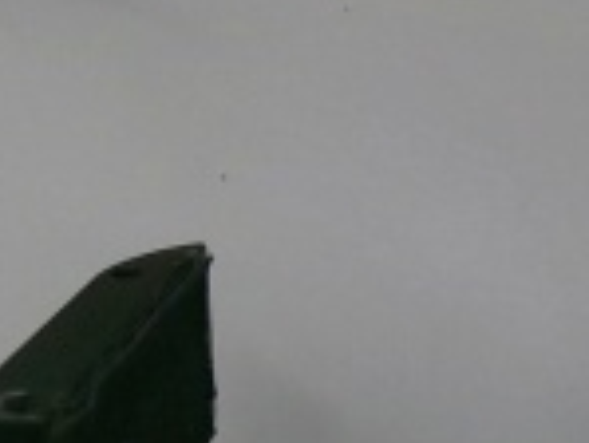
Pixel x=187, y=207 is how far from the camera? Round it.
18 centimetres
What's the distance from my viewpoint to pixel x=104, y=199? Round it.
18 centimetres
Camera-wise, pixel x=41, y=191 or pixel x=535, y=41, which is closer?
Pixel x=41, y=191
For this image, is the camera closer to pixel x=100, y=255 or not, when compared with pixel x=563, y=373?
Nope
